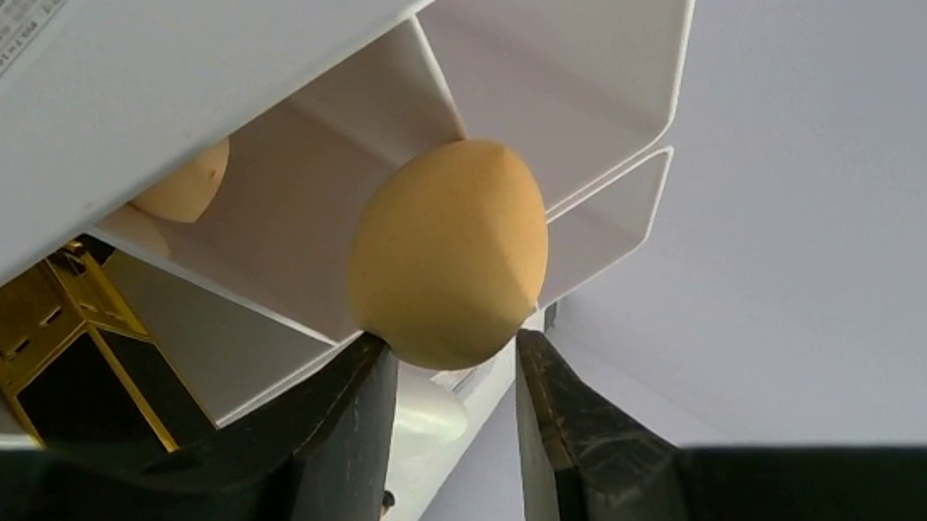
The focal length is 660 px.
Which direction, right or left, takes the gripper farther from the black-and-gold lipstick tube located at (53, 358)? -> Right.
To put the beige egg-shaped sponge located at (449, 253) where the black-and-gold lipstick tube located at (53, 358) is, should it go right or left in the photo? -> Left.
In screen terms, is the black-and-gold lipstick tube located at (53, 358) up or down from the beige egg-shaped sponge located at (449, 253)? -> Down.
